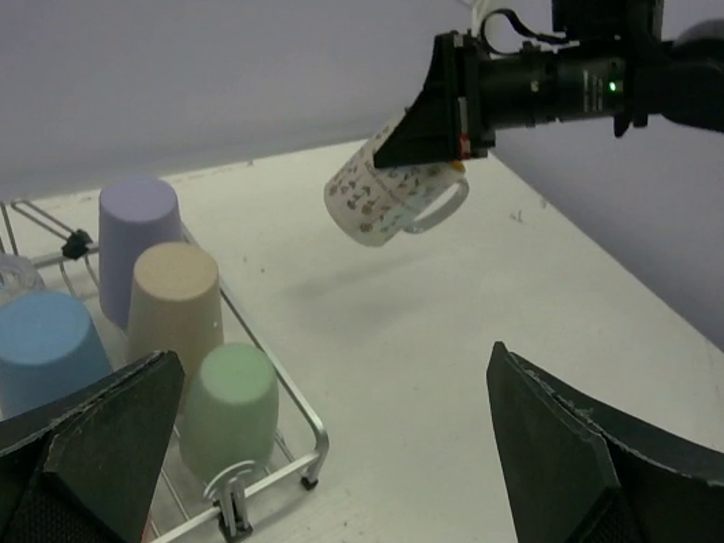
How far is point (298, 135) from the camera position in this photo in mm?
870

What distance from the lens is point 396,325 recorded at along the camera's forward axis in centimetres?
64.1

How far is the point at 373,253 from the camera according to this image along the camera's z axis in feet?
2.37

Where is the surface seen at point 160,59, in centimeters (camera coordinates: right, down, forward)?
(-24.7, -25.9, 65.7)

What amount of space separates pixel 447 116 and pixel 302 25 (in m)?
0.40

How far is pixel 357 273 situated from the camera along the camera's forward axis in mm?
688

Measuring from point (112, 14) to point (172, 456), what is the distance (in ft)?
1.57

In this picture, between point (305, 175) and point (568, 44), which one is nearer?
point (568, 44)

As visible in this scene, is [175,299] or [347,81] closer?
[175,299]

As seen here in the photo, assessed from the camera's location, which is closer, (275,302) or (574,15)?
(574,15)

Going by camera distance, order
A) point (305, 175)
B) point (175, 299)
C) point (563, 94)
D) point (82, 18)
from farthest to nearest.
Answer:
1. point (305, 175)
2. point (82, 18)
3. point (563, 94)
4. point (175, 299)

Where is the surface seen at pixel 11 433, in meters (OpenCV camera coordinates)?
(-0.060, 0.028, 0.089)

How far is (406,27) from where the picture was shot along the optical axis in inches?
33.45

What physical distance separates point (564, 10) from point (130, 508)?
1.340 ft

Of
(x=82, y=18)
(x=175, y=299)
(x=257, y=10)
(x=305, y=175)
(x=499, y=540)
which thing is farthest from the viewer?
(x=305, y=175)

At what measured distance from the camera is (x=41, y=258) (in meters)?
0.50

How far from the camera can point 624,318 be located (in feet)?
2.49

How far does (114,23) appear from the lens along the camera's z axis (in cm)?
60.0

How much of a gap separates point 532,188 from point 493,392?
86.1cm

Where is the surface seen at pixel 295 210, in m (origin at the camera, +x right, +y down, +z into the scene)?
(-0.092, -0.084, 0.744)

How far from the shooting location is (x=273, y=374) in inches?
14.85

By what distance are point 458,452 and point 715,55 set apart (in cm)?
40.1

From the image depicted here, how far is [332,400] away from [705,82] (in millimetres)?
414
